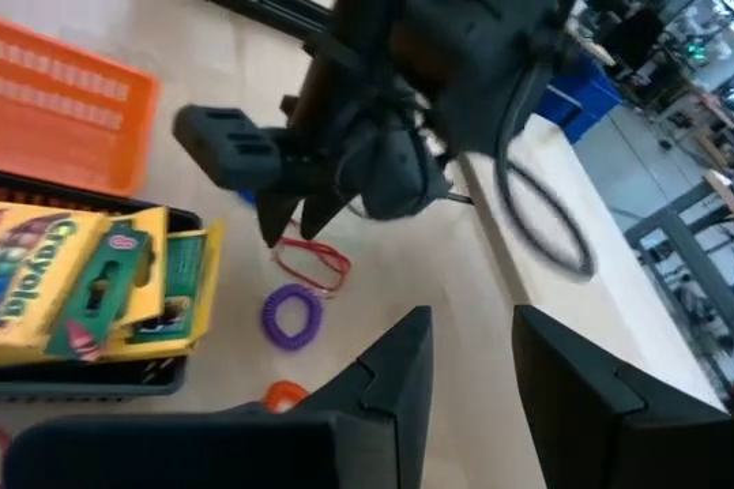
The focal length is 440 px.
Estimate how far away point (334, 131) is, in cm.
26.0
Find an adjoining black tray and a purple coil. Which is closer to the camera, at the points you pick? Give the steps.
Adjoining black tray: at (55, 382), depth ≈ 19.9 cm
Purple coil: at (292, 342), depth ≈ 31.6 cm
Depths: 19.9 < 31.6
Closer to the camera: adjoining black tray
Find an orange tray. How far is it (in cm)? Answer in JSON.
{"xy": [74, 102], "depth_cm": 30.0}
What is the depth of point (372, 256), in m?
0.42
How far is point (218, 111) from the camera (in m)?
0.23
